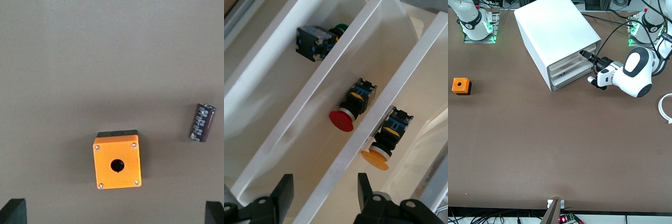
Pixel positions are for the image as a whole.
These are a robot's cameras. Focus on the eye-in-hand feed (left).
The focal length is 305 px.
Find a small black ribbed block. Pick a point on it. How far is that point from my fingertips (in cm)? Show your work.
Where the fingertips would meet: pixel (118, 208), depth: about 16.4 cm
Small black ribbed block: pixel (203, 122), depth: about 51.0 cm
Ahead = object depth - fingertip depth = 51.0 - 16.4 = 34.6 cm
Right of the fingertips: about 11.9 cm
Down from the fingertips: about -1.9 cm
Total distance = sqrt(ahead^2 + right^2 + down^2) = sqrt(34.6^2 + 11.9^2 + (-1.9)^2) = 36.6 cm
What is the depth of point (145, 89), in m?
0.523
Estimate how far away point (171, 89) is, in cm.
52.3
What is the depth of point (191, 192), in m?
0.561
